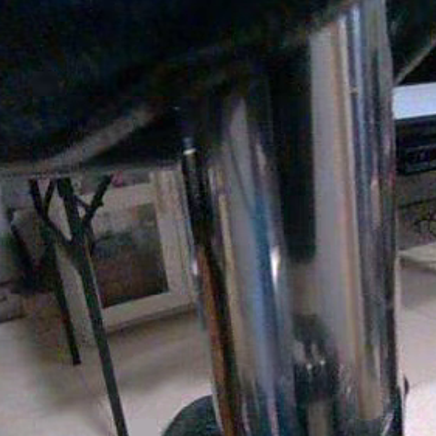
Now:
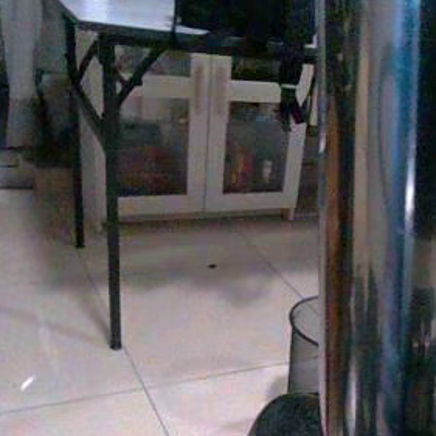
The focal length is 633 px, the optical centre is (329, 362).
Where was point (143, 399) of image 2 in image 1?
out of view
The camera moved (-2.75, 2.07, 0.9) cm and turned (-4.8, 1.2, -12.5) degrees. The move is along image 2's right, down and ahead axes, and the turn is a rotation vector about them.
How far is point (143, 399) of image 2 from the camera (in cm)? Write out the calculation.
Same point in image 1: out of view, so can't triangulate
Estimated depth ≈ 129.8 cm
